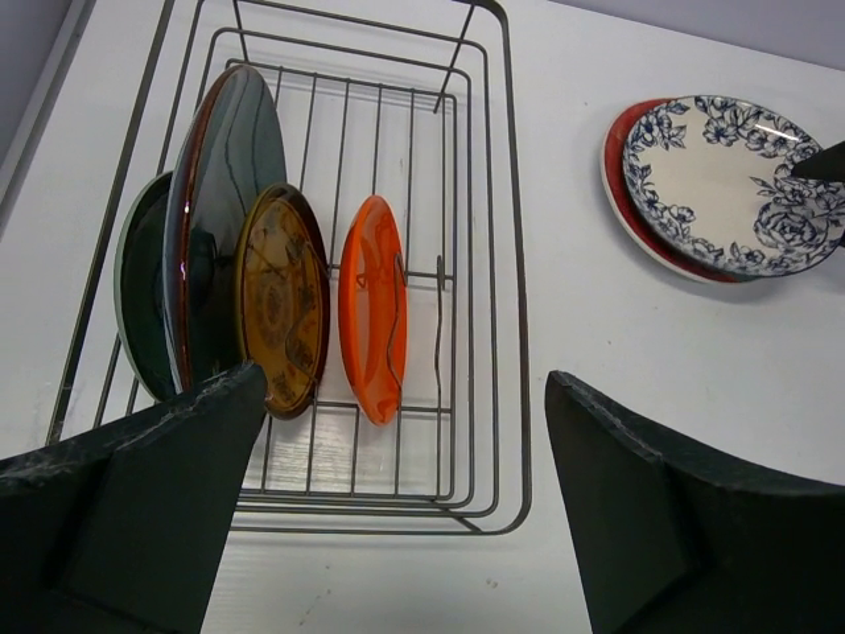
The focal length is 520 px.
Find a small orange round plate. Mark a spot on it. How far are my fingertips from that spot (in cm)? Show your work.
Where the fingertips would meet: pixel (401, 380), depth ≈ 14.9 cm
Small orange round plate: pixel (371, 307), depth ≈ 30.5 cm
Forward = object depth - fingertip depth = 30.5 - 14.9 = 15.6 cm
Right of the fingertips ≈ -2.4 cm
Down from the fingertips ≈ -2.5 cm
Straight-line distance = sqrt(forward^2 + right^2 + down^2) = sqrt(15.6^2 + (-2.4)^2 + (-2.5)^2) = 16.0 cm
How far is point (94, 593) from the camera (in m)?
0.08
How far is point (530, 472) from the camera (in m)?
0.40
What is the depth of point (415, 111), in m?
0.50
